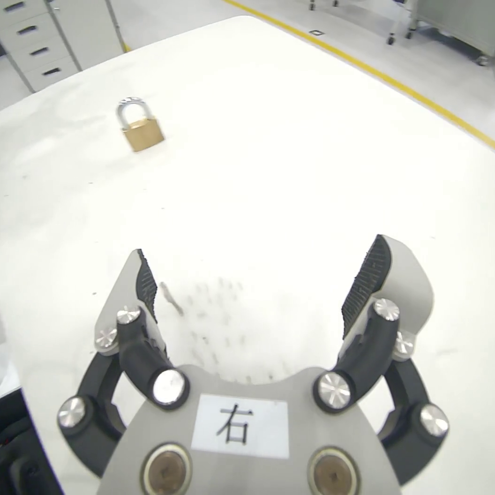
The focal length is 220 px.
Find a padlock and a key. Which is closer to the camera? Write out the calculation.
Padlock: pixel (142, 130), depth ~ 27.5 cm
Key: pixel (170, 298), depth ~ 20.6 cm
Comparison: 20.6 < 27.5
Answer: key
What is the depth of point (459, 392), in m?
0.163
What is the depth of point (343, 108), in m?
0.324
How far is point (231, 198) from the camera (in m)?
0.254
